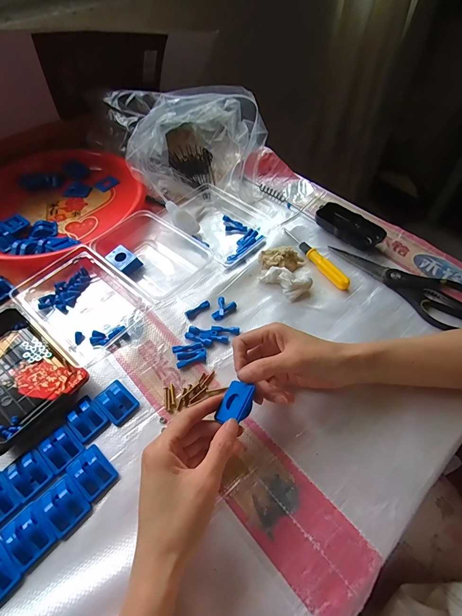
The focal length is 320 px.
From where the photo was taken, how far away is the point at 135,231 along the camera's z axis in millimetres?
515

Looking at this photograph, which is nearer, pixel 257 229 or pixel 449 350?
pixel 449 350

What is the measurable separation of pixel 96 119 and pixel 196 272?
432mm

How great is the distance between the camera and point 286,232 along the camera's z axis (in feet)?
1.71

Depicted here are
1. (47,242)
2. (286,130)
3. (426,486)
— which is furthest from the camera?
(286,130)

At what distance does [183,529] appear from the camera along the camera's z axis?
0.779 feet

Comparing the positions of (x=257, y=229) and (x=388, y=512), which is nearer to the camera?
(x=388, y=512)

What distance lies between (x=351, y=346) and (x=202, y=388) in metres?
0.17

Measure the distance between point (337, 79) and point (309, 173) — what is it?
0.54 meters

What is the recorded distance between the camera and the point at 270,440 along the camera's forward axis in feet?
1.10

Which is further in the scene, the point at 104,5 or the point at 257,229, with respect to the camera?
the point at 104,5

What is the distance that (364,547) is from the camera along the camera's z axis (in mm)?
282

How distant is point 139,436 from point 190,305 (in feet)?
0.59

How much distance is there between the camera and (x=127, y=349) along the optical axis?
1.334ft

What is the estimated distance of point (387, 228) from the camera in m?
0.53

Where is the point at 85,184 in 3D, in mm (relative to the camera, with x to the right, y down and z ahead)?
(-279, -236, 611)

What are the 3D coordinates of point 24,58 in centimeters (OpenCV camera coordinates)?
(-36.4, -44.0, 56.3)

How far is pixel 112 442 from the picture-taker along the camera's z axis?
341 millimetres

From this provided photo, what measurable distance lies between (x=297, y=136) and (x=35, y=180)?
1.27 m

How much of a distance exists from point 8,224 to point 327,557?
0.63 metres

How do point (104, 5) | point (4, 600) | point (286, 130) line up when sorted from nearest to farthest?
point (4, 600)
point (104, 5)
point (286, 130)

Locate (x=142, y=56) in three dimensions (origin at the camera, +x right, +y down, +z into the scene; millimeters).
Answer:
(-178, -504, 638)

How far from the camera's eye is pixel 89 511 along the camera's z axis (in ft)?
0.99
